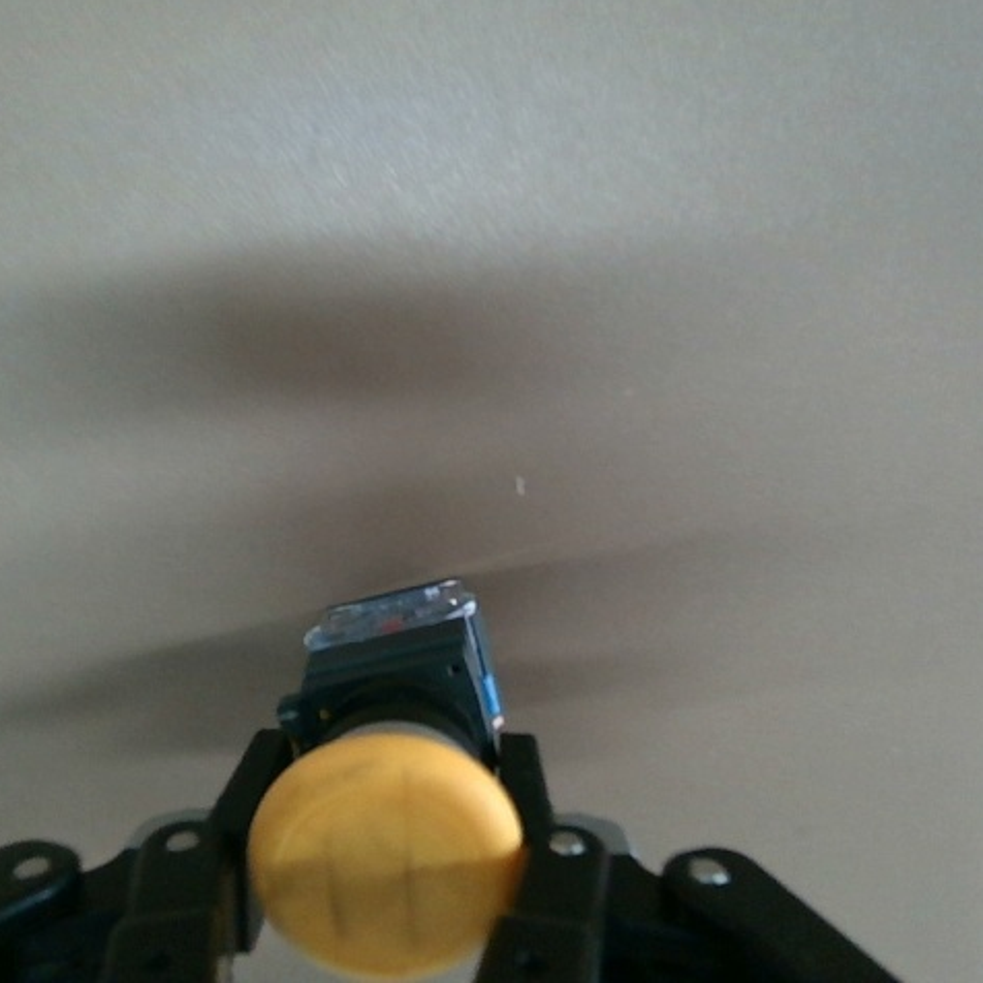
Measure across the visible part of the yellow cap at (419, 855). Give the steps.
True size ≈ 3.8 cm
Opposite edges: (248, 855), (519, 855)
Apparent size = 519 - 248 = 271 px
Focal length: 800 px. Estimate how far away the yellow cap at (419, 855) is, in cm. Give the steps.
Depth = focal length · true size / apparent size = 800 · 3.8 / 271 = 11.2 cm
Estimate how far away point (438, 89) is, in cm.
15.5
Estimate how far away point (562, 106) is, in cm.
15.7
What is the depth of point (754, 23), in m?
0.16
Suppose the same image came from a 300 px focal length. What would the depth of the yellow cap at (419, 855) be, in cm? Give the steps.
Depth = focal length · true size / apparent size = 300 · 3.8 / 271 = 4.2 cm
